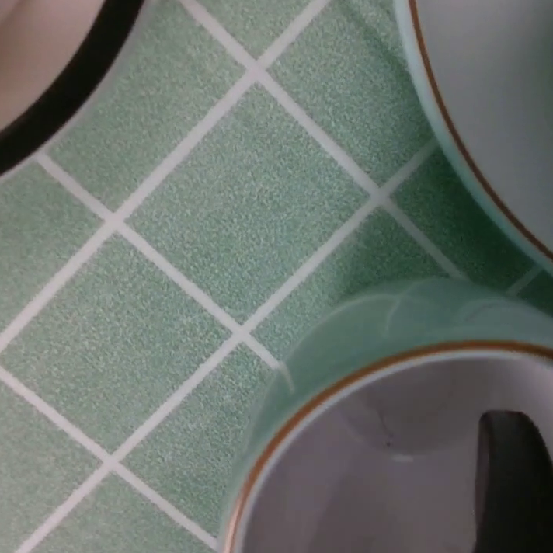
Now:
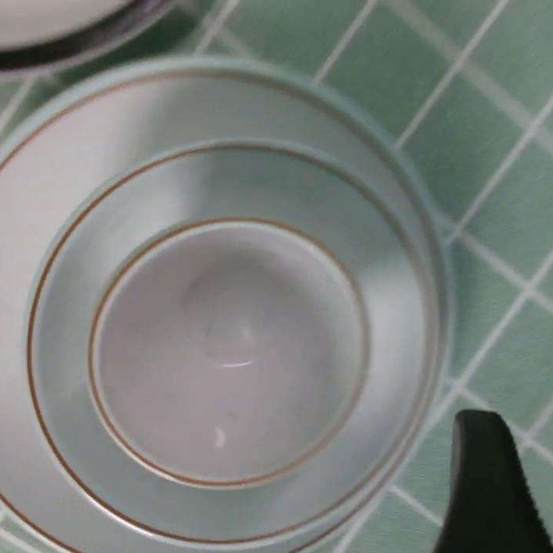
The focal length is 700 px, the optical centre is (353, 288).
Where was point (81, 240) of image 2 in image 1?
out of view
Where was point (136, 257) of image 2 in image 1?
out of view
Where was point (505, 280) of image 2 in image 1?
out of view
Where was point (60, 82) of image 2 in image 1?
out of view
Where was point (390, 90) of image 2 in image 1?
out of view
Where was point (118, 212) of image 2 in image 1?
out of view
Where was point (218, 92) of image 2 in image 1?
out of view
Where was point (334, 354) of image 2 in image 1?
out of view
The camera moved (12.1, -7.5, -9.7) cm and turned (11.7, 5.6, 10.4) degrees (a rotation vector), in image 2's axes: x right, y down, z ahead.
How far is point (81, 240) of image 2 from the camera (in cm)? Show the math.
Match in image 1: out of view, so can't triangulate
Depth ≈ 24.6 cm
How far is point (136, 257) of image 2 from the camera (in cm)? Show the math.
Match in image 1: out of view, so can't triangulate
Depth ≈ 25.1 cm
